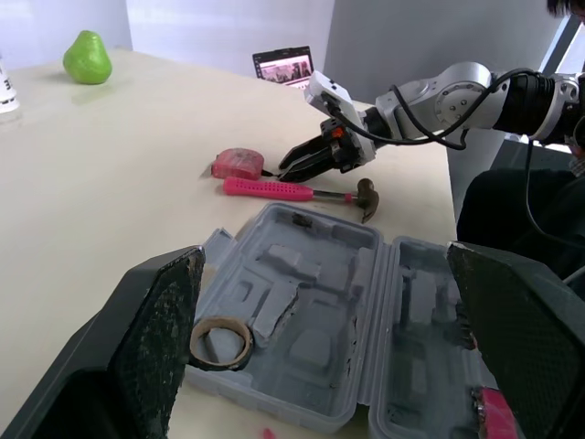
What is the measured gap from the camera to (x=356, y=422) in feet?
0.677

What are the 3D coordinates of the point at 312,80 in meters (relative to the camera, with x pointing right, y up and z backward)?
(0.016, 0.139, -0.360)

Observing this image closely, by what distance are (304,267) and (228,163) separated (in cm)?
18.1

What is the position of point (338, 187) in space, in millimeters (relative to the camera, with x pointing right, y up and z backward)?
(51, 38, -433)

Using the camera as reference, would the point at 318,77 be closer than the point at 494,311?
No

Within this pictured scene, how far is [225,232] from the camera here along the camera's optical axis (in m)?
0.306

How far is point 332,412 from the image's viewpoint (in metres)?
0.199

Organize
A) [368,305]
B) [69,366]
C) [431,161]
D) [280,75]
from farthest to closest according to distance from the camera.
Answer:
[280,75], [431,161], [368,305], [69,366]

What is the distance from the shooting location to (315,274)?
29.0cm

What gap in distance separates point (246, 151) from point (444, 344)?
308 millimetres

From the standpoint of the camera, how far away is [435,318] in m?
0.263

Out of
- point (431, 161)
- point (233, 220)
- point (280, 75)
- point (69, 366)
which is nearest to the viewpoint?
point (69, 366)

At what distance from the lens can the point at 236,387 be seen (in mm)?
201

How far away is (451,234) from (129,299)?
36.3 cm

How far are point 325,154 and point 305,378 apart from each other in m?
0.260

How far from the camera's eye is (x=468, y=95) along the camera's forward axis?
0.345m

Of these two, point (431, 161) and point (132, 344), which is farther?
point (431, 161)

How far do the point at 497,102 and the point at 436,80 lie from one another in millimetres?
63

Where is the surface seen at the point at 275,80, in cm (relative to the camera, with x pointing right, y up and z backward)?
(-5.4, 37.4, -96.4)

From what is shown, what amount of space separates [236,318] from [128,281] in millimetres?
175

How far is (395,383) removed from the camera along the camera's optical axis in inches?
8.56

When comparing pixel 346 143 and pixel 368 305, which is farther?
pixel 346 143

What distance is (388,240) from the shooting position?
1.174 feet
